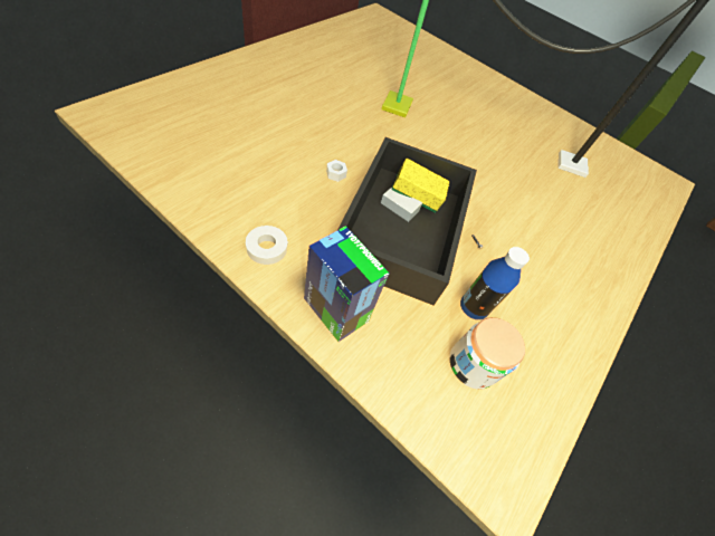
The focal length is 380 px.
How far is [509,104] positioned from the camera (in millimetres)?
1091

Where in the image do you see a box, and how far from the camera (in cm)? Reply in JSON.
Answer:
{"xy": [343, 283], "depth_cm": 49.3}

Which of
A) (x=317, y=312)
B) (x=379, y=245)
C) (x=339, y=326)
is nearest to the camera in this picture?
(x=339, y=326)

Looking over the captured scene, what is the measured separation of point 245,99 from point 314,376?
1021mm

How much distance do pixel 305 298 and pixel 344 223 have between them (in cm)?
14.1

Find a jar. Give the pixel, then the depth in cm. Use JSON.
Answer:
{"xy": [487, 353], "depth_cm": 52.9}

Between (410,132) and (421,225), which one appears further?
(410,132)

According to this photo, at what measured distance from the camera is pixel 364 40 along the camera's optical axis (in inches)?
45.73

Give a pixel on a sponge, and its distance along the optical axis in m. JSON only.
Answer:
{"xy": [420, 185], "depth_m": 0.749}

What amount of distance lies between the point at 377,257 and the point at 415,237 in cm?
15.8

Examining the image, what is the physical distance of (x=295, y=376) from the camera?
4.897ft

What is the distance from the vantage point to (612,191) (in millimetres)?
941

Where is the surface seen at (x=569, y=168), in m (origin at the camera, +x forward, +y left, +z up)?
(0.946, -0.521, 0.246)

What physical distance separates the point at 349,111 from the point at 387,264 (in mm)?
506

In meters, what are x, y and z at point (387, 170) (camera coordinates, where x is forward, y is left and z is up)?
(0.847, -0.065, 0.215)

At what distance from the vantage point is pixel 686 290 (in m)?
2.093

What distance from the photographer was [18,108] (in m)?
2.047

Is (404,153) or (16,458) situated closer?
(404,153)

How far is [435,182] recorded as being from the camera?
2.540 feet

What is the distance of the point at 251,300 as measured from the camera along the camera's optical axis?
626mm
